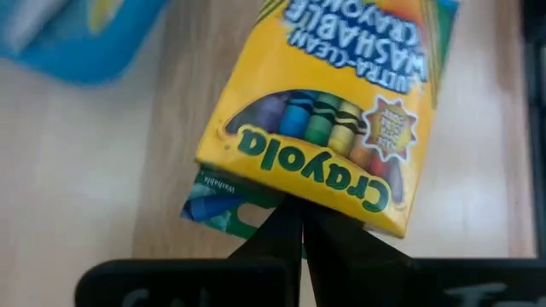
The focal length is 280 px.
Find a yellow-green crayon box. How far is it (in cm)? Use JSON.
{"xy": [319, 127], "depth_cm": 8.0}
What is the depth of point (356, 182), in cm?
8.0
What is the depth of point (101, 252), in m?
0.121
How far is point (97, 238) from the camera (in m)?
0.121
